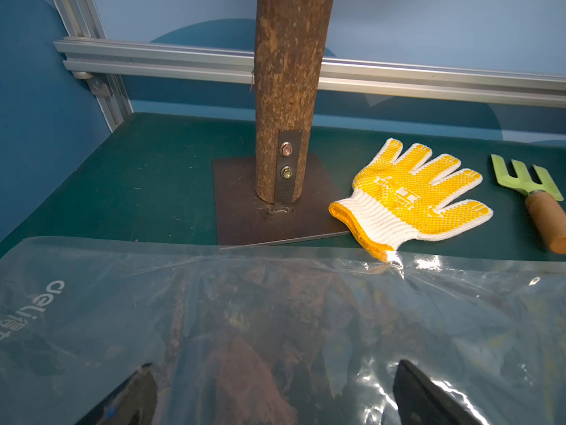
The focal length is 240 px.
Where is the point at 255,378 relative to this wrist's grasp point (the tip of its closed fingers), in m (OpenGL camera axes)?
(-0.014, -0.038, -0.043)

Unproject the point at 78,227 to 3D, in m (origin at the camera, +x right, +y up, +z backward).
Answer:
(-0.186, -0.013, -0.211)

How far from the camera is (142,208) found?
0.232 meters

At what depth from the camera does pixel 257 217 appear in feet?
0.743

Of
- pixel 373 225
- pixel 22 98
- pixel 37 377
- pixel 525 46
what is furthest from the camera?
pixel 525 46

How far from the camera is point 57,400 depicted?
122 mm

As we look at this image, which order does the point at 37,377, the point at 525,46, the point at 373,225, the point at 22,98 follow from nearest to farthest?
the point at 37,377, the point at 373,225, the point at 22,98, the point at 525,46

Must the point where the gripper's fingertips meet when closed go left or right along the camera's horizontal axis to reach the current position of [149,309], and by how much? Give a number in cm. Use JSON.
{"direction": "left", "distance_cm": 9.0}

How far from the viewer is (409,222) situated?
0.228 meters

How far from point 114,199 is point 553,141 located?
0.610 metres

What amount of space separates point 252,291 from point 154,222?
118 mm

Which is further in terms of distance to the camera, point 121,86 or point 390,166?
point 121,86

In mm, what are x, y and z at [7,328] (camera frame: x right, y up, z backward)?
(-176, -69, -145)

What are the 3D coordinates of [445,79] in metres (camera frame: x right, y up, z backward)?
(0.210, 0.160, -0.317)

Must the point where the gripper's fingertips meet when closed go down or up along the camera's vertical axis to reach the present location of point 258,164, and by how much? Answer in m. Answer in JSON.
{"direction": "up", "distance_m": 0.095}

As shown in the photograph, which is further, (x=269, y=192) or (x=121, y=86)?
(x=121, y=86)

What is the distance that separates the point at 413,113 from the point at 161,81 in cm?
38.1

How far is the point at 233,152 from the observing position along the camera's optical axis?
29.7 cm

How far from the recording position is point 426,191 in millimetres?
259

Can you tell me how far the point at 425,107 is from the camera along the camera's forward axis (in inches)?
14.06

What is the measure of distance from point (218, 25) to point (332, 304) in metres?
0.362

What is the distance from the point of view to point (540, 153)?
33.8 cm

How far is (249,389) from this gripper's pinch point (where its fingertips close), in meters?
0.060

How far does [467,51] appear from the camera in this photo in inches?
13.64

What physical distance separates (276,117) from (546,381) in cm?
24.1

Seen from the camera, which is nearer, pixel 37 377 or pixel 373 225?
pixel 37 377

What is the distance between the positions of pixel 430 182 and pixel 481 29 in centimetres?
22.9
